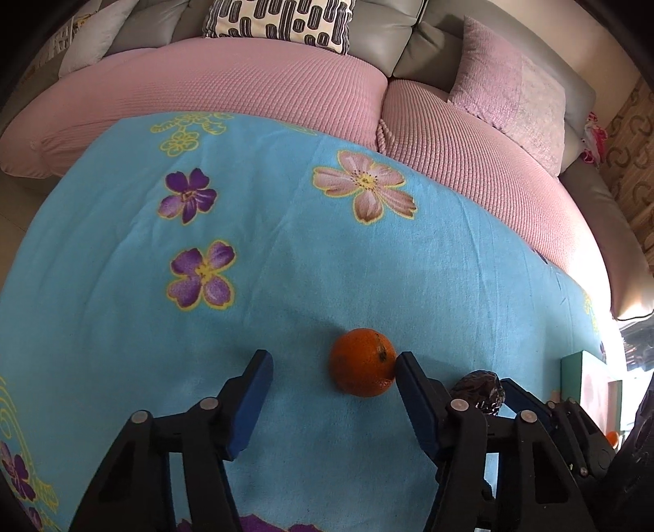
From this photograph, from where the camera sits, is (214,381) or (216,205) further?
(216,205)

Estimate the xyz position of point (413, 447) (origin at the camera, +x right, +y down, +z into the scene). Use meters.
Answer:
(0.047, 0.091, 0.119)

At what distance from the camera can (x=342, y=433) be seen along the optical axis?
0.114 meters

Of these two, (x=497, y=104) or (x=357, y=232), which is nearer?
(x=357, y=232)

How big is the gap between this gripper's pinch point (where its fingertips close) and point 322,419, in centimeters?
3.5

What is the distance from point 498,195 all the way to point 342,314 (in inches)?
11.91

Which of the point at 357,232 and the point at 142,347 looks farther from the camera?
the point at 357,232

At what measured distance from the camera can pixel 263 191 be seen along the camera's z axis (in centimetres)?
15.5

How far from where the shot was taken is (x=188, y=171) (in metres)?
0.145

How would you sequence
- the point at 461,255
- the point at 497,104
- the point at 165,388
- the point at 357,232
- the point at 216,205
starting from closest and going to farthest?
1. the point at 165,388
2. the point at 216,205
3. the point at 357,232
4. the point at 461,255
5. the point at 497,104

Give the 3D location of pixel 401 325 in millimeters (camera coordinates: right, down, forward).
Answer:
(42, 22, 147)

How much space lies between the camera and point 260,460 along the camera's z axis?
0.317ft

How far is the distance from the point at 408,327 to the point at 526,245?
21.8cm

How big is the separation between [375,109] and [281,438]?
447 mm

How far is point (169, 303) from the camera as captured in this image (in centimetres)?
11.3

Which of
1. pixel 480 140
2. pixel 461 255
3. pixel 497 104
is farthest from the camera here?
pixel 497 104

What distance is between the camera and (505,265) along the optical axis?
201 millimetres

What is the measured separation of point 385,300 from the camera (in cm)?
15.0

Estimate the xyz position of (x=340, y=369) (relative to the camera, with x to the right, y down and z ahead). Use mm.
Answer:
(4, 37, 112)

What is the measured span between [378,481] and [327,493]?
0.029 metres

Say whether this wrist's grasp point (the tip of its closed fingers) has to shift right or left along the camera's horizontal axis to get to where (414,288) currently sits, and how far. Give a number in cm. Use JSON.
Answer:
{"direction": "right", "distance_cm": 5.5}

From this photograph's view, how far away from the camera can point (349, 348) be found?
0.374 feet

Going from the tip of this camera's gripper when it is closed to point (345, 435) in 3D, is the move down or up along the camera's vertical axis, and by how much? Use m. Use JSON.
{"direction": "down", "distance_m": 0.041}

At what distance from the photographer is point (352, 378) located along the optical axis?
10.9cm

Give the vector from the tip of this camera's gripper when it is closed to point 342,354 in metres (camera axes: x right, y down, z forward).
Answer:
(0.005, -0.004, -0.017)

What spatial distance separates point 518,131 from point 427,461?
68.9 centimetres

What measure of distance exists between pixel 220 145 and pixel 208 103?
5.47 inches
